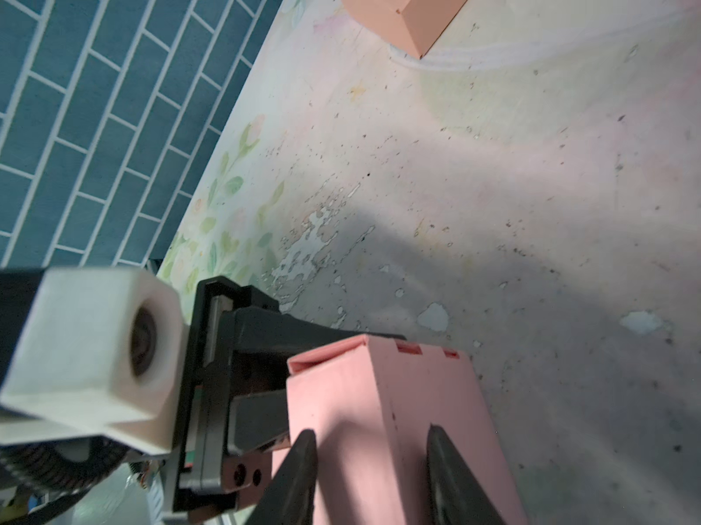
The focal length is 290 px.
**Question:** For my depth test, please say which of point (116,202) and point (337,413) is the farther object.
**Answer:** point (116,202)

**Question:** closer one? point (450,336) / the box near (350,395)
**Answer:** box near (350,395)

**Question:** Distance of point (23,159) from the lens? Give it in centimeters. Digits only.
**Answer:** 45

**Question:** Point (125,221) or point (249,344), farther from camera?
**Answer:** point (125,221)

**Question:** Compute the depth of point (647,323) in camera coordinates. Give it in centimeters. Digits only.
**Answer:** 13

